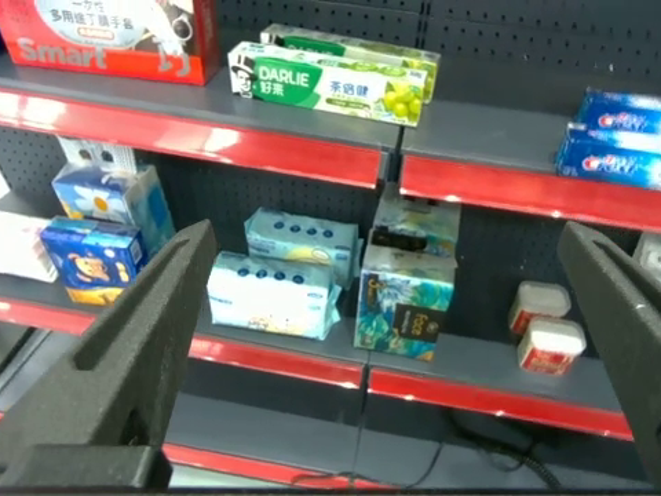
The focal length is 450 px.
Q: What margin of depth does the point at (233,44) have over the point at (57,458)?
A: 23.2in
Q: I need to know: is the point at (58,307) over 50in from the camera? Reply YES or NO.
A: NO
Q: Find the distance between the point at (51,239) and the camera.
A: 28.2in
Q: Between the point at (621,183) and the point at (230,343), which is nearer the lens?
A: The point at (621,183)
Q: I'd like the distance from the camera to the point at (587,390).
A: 28.1in
